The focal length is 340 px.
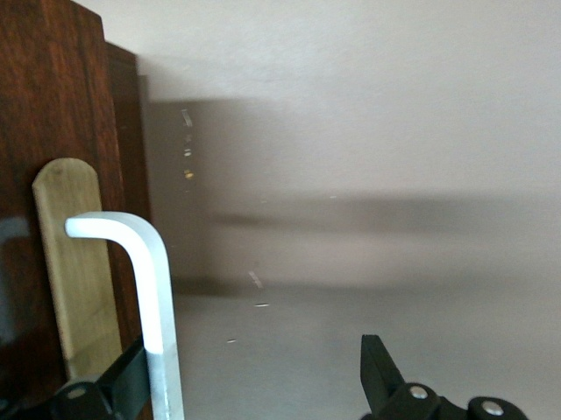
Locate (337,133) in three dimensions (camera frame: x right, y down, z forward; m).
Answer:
(0.040, -0.060, 0.251)

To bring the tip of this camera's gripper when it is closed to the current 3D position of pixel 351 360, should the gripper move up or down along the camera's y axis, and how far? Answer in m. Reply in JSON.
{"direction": "down", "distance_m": 0.065}

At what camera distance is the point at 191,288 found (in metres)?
0.30

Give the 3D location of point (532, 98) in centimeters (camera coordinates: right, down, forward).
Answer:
(16.8, -7.8, 22.7)

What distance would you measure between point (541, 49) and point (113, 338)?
0.30m

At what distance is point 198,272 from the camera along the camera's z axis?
0.965ft

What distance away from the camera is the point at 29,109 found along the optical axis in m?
0.12

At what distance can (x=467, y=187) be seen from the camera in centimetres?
24.6

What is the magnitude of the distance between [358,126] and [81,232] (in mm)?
191

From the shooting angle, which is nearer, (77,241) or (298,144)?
(77,241)

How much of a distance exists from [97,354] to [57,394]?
4.2cm

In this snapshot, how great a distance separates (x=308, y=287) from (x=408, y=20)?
210 mm

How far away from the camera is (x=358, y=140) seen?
0.25 meters

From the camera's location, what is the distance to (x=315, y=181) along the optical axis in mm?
262

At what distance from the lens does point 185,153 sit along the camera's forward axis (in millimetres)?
272

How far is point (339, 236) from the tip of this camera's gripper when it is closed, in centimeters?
12.6

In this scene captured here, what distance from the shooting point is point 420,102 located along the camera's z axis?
238mm

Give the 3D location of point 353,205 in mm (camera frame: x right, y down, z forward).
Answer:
(54, -7, 261)

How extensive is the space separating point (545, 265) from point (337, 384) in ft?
0.63

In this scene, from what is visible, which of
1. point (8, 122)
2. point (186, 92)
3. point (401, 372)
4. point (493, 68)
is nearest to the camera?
point (8, 122)

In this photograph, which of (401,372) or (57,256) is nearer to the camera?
(57,256)

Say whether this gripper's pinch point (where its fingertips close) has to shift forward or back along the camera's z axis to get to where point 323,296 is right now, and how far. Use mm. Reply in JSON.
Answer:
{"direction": "forward", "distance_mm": 118}

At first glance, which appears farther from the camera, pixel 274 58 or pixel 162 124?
pixel 162 124

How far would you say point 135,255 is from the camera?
12.4 cm

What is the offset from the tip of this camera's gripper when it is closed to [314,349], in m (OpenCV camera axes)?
(0.037, 0.056, 0.130)

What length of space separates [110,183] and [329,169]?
154mm

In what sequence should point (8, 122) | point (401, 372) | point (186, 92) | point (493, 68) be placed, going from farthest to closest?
point (401, 372) → point (186, 92) → point (493, 68) → point (8, 122)
